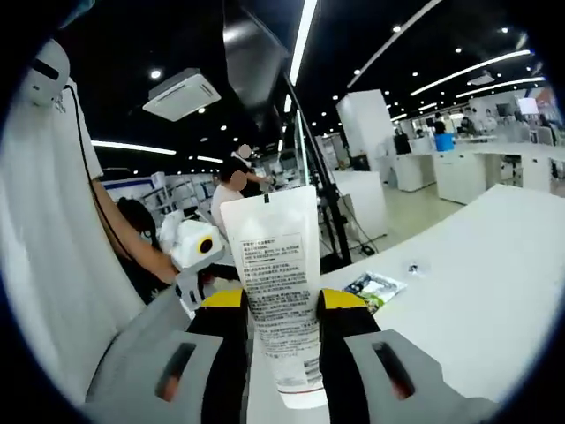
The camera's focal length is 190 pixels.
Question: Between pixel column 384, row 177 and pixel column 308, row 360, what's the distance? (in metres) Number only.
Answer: 4.59

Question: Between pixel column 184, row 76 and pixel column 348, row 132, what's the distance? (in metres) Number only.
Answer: 4.17

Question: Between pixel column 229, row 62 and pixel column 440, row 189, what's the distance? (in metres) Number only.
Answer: 3.07

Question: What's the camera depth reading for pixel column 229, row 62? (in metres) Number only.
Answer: 0.58

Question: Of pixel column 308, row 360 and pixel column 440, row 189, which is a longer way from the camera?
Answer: pixel column 440, row 189

